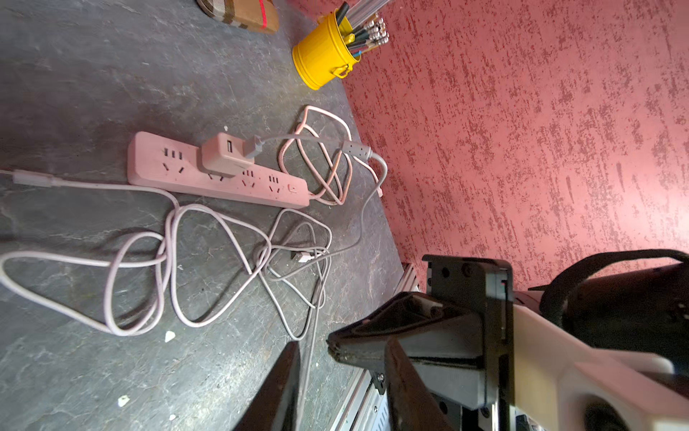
How far off is the white adapter seen at (x=223, y=150) from the fingertips in each gripper direction?
left by 11.6 centimeters / up by 3.3 centimeters / forward by 17.5 centimeters
How far off is the pink power strip seen at (x=163, y=160) from the fingertips in each gripper direction?
left by 17.1 centimeters / up by 2.6 centimeters / forward by 16.6 centimeters
